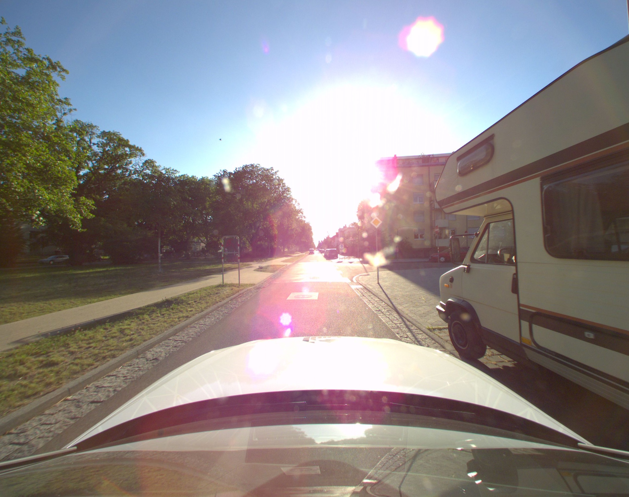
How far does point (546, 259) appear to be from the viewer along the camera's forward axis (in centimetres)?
192

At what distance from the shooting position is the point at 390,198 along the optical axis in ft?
118

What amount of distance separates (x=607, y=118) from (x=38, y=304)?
10.6 metres

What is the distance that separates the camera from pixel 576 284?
1705 millimetres

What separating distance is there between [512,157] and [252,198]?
29.0 metres

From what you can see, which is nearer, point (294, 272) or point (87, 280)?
point (87, 280)

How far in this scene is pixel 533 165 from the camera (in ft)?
6.54

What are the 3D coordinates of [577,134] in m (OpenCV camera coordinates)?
(1.81, -0.78, 1.65)

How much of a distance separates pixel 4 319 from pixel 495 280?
931 centimetres

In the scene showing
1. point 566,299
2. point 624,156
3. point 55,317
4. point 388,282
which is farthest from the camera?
point 388,282

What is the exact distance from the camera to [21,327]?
15.3 feet

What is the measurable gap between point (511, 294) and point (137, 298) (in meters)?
9.31

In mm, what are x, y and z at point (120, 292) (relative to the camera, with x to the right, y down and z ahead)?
(-7146, 1598, 8471)

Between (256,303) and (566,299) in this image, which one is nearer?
(566,299)

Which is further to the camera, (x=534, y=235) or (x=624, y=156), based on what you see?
(x=534, y=235)

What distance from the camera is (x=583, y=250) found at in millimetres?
1761

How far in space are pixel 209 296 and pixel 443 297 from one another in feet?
23.9

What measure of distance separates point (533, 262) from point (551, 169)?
2.49ft

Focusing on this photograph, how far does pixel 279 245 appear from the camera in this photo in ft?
199

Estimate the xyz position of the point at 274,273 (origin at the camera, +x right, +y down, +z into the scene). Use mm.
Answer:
(-3021, 1803, 16053)

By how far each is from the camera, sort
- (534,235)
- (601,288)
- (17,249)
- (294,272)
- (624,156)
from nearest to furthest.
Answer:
(624,156) < (601,288) < (534,235) < (294,272) < (17,249)

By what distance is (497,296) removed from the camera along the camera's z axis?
2.61 m

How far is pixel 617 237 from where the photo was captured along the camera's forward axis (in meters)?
1.83
